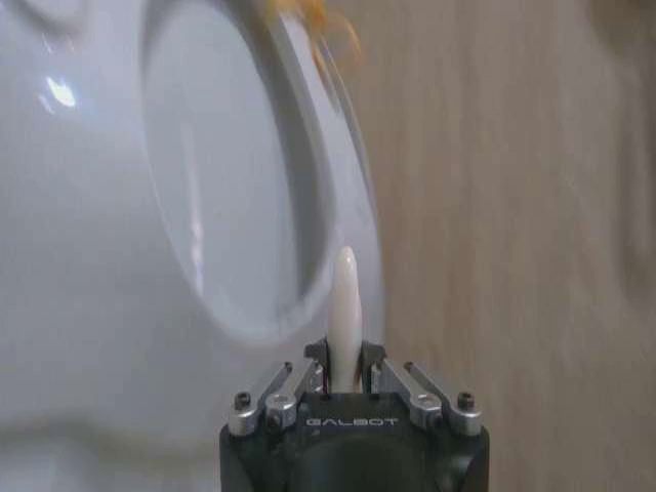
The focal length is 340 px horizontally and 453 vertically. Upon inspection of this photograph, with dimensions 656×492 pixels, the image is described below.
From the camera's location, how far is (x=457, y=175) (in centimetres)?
68.4

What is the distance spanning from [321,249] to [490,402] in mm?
425

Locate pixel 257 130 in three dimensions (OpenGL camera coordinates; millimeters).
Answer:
(-82, 102, -377)

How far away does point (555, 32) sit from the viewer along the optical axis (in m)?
0.62

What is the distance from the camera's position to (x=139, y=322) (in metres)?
0.19

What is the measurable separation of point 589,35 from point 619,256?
0.996 ft

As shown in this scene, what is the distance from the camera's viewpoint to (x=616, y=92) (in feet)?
1.81

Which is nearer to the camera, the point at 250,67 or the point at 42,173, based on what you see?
the point at 42,173

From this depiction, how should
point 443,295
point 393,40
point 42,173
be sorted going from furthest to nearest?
point 393,40 > point 443,295 > point 42,173

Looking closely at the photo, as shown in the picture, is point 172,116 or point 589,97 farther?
point 589,97

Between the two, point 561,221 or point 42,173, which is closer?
point 42,173

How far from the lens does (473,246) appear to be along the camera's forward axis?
2.112 feet

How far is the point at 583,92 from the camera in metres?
0.58

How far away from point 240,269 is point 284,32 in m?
0.21

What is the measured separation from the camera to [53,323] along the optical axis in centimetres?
16.3

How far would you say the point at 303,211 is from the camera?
39.2cm

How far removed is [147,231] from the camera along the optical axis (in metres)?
0.19

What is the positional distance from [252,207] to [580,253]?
21.03 inches

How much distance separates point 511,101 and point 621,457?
1.579ft

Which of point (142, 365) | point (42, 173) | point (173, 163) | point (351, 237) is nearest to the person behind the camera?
point (42, 173)

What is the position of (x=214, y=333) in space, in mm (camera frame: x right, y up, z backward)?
(-81, -44, -233)

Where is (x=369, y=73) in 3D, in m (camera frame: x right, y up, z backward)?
(0.100, 0.344, -0.858)

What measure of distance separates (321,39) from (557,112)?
458 mm
